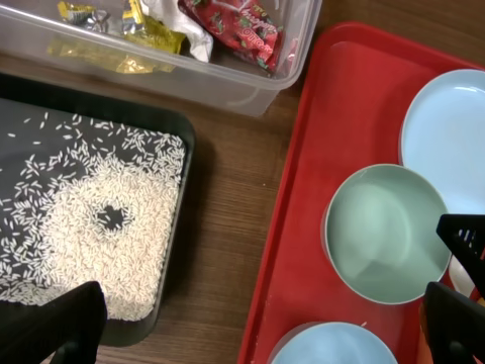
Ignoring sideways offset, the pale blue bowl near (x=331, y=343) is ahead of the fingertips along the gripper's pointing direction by 132 mm.
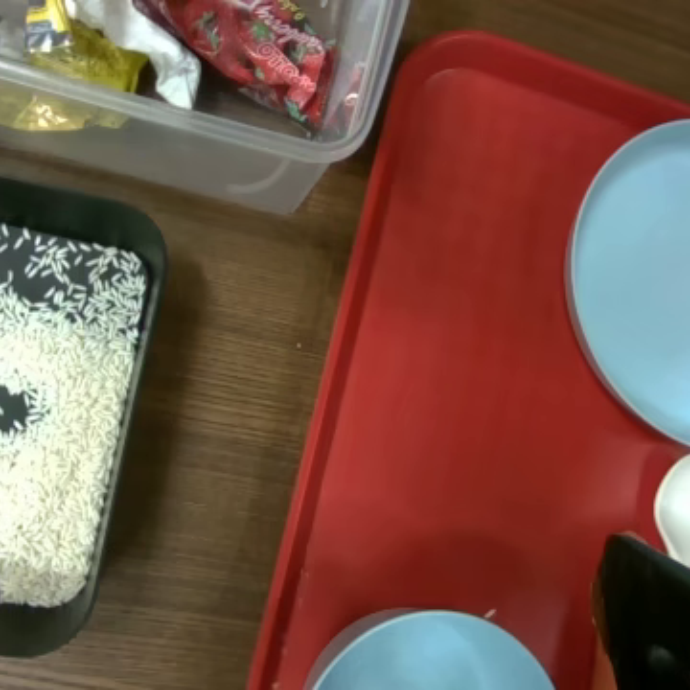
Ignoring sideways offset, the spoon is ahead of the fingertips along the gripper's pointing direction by 189 mm.
